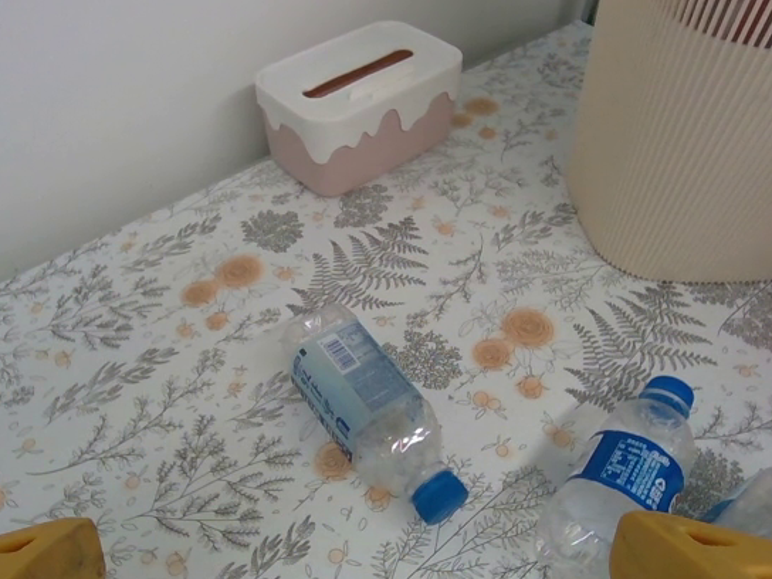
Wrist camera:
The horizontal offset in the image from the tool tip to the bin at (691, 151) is 23cm right.
